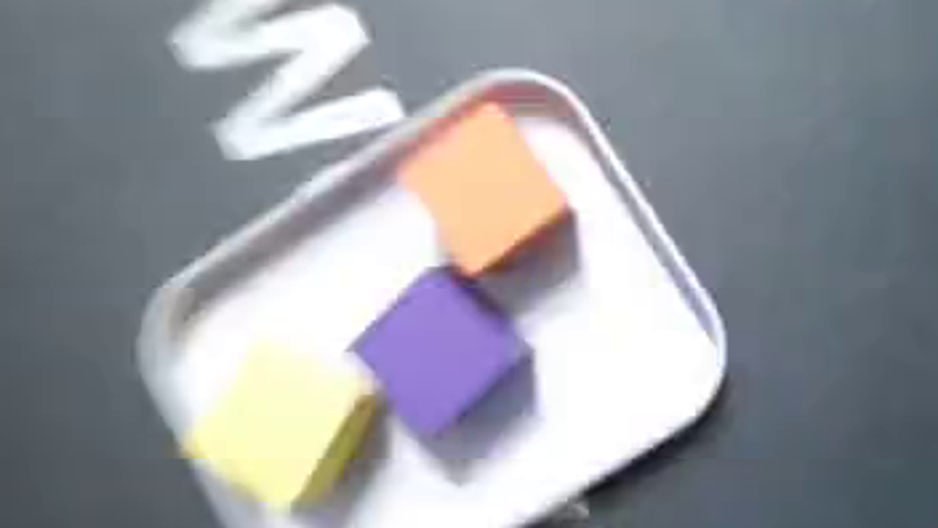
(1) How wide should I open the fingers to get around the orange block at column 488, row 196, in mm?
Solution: Around 23 mm, I'd say.
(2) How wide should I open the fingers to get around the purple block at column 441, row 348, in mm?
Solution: Around 27 mm, I'd say.
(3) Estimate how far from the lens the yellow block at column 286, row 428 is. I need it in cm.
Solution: 17.9 cm or so.
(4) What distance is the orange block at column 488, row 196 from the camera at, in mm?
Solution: I'd say 181 mm.
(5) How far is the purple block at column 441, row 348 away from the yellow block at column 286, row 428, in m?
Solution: ~0.034 m
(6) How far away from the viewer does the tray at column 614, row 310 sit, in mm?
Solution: Somewhere near 201 mm.
